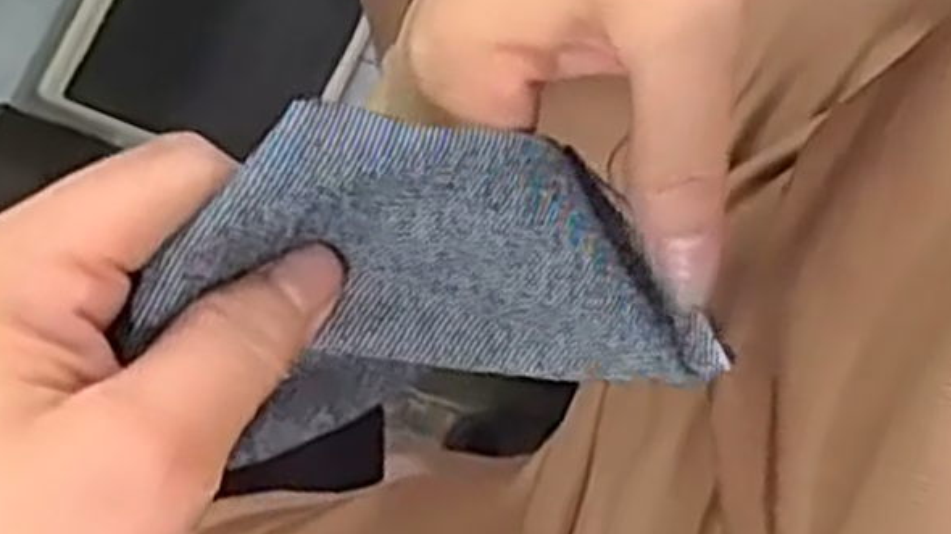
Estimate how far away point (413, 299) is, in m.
0.238
